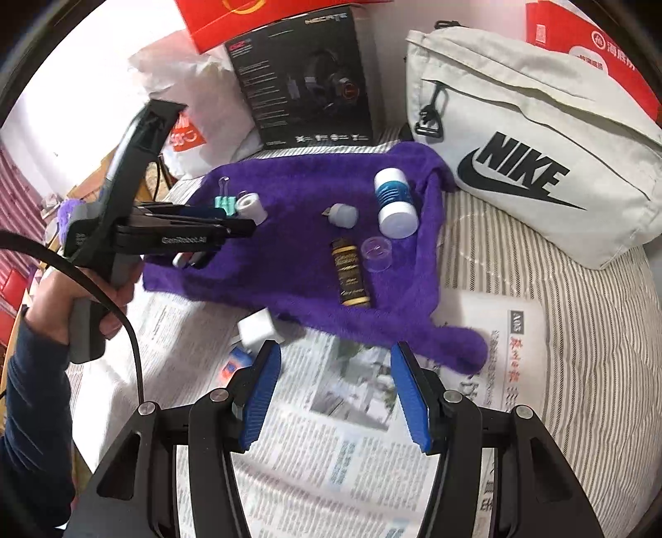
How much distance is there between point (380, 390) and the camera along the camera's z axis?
174 mm

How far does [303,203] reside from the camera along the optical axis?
298 millimetres

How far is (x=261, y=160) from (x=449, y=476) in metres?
0.39

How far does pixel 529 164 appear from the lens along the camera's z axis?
0.17 meters

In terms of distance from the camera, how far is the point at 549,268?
192 mm

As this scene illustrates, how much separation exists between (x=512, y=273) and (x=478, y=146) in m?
0.13

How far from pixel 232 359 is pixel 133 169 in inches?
6.39

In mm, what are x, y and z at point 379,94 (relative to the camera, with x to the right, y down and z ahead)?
(70, -307, 333)

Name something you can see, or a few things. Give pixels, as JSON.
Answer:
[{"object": "striped sheet", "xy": [579, 331]}]

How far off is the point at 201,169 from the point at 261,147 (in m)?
0.12

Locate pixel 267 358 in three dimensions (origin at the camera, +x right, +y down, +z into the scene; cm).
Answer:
(-2.9, 3.2, 10.1)

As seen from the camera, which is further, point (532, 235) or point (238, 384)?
point (532, 235)

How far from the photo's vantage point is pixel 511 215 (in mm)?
228

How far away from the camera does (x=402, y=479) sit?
13.1 centimetres

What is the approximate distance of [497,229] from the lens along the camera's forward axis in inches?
9.03

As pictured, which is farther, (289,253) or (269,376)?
(289,253)

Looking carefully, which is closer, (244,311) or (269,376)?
(269,376)

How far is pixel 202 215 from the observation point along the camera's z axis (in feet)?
0.78
